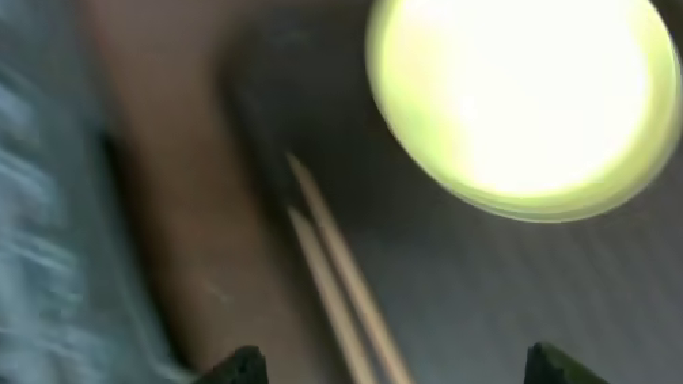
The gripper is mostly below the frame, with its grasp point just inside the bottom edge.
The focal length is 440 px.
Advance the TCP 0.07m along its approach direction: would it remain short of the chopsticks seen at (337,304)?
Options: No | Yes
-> Yes
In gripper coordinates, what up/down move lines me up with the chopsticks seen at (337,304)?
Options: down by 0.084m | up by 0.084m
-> down by 0.084m
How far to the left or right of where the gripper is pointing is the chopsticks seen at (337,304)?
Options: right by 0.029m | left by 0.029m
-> left by 0.029m
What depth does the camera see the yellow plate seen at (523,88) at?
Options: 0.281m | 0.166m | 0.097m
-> 0.281m
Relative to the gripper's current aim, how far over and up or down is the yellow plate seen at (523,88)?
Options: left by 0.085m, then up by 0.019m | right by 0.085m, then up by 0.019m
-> right by 0.085m, then up by 0.019m
